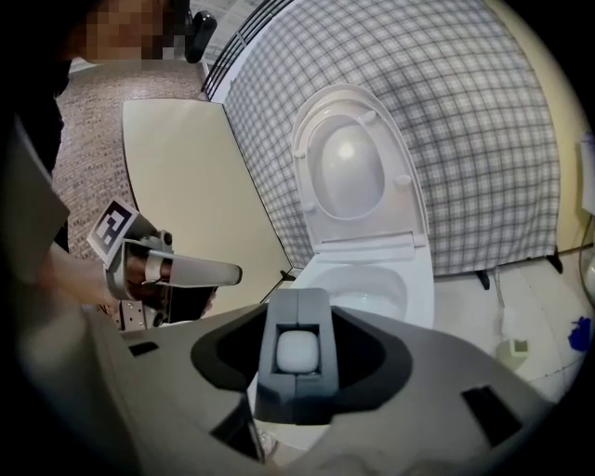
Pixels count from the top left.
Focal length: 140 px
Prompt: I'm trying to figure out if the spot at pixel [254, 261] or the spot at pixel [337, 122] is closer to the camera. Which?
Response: the spot at pixel [337, 122]

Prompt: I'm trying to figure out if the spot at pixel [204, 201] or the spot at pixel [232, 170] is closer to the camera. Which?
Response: the spot at pixel [204, 201]

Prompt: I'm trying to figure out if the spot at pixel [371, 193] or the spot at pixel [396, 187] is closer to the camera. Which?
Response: the spot at pixel [396, 187]

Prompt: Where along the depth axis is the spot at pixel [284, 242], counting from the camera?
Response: approx. 128.0 centimetres

